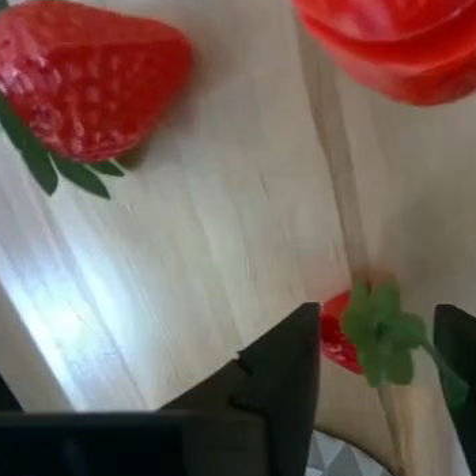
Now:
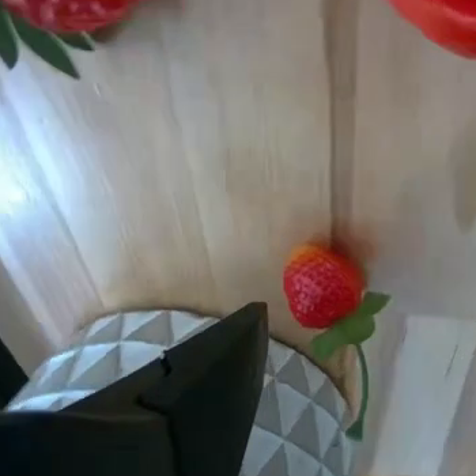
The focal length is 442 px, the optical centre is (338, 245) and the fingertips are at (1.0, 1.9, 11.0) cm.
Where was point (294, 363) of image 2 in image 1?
[346, 456]
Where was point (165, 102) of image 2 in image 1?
[188, 209]
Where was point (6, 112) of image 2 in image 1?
[58, 242]
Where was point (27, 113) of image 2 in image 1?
[74, 238]
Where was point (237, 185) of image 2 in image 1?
[260, 272]
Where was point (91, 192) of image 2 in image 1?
[131, 299]
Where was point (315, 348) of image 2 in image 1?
[368, 439]
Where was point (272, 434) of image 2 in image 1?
out of view
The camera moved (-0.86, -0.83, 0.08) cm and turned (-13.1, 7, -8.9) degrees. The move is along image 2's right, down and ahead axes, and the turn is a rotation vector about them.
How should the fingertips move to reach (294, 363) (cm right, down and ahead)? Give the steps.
Same point in image 1: (346, 456)
Lens distortion: small
Without the rotation = (346, 456) rotated by (13.1, -7, 8.9) degrees = (270, 339)
Disparity in x = 270 - 294 = -24 px
Pixels from centre = 270 - 338 = -68 px
Depth = (focal length * move right - pixels from centre * move ahead) / disparity = (442 * (-0.86) - (-68) * 0.08) / (-24) = (-380.12 - (-5.44)) / (-24) = -374.68 / (-24) = 15.6 cm
Right of the camera = (x - centre x) * depth / focal length = (294 - 338) * 15.6 / 442 = -1.6 cm
Down from the camera = (y - centre y) * depth / focal length = (363 - 245) * 15.6 / 442 = 4.2 cm
From the fingertips = (right, down, depth) - fingertips = (-1.6, 4.2, 15.6) - (1.0, 1.9, 11.0) = (-2.6, 2.3, 4.6) cm
Is that point where the fingertips would close? no
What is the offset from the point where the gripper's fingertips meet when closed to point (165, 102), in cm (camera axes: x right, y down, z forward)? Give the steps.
Same point in image 1: (188, 209)
Lens distortion: small
Without the rotation = (188, 209) rotated by (13.1, -7, 8.9) degrees = (131, 69)
Disparity in x = 131 - 165 = -34 px
Pixels from centre = 131 - 338 = -207 px
Depth = (focal length * move right - pixels from centre * move ahead) / disparity = (442 * (-0.86) - (-207) * 0.08) / (-34) = (-380.12 - (-16.56)) / (-34) = -363.56 / (-34) = 10.7 cm
Right of the camera = (x - centre x) * depth / focal length = (165 - 338) * 10.7 / 442 = -4.2 cm
Down from the camera = (y - centre y) * depth / focal length = (102 - 245) * 10.7 / 442 = -3.5 cm
From the fingertips = (right, down, depth) - fingertips = (-4.2, -3.5, 10.7) - (1.0, 1.9, 11.0) = (-5.2, -5.4, -0.3) cm
Is that point where the fingertips would close? no
